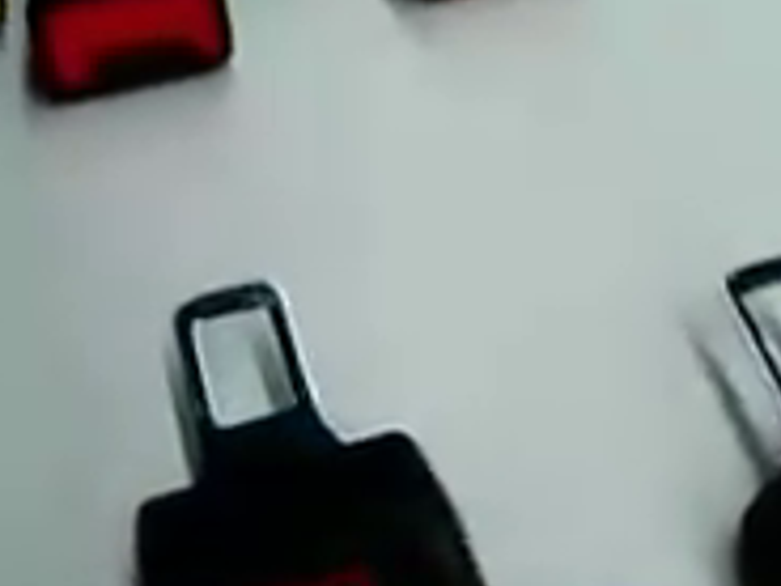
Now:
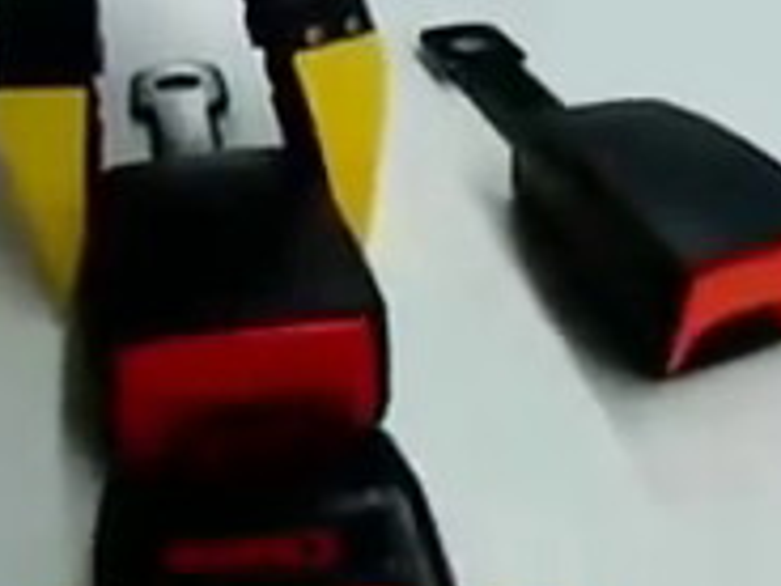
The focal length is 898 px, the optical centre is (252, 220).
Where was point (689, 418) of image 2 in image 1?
[460, 26]
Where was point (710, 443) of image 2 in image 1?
[477, 40]
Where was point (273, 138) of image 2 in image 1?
out of view
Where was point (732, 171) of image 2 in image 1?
out of view
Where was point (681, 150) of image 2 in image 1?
out of view
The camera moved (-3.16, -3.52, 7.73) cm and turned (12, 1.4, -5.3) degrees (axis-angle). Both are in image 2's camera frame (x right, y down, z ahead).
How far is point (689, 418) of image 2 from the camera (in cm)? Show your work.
Same point in image 1: (460, 26)
Lens distortion: too large to triangulate
Depth by eye ≈ 15.3 cm
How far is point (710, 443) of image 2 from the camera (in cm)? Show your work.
Same point in image 1: (477, 40)
Lens distortion: too large to triangulate
Depth by eye ≈ 14.7 cm
